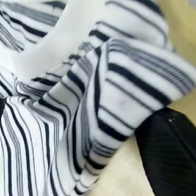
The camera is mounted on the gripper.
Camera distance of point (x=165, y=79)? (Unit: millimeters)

75 mm

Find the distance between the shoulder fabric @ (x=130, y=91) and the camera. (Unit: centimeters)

7.8 cm

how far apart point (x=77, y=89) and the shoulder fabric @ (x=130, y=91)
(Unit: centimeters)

3.0 cm

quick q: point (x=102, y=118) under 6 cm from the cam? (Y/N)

N

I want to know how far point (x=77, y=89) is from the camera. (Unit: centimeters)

9.6 cm

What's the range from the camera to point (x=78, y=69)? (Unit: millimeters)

93 mm

